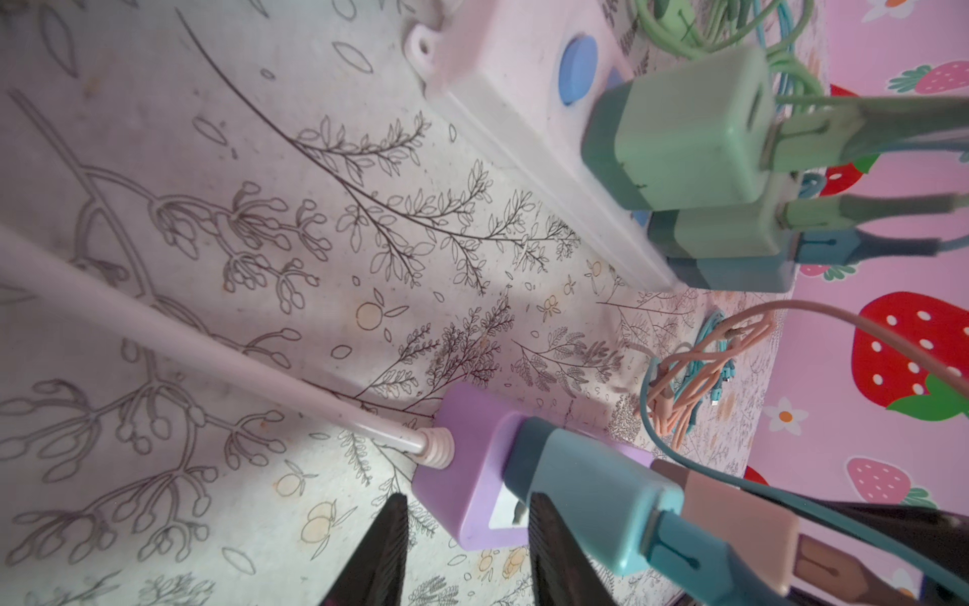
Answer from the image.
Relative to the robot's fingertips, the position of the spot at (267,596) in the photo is lower.
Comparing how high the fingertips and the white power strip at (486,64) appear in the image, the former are lower.
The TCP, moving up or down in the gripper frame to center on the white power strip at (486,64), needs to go 10.3 cm up.
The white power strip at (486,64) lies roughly 11.3 cm from the fingertips.
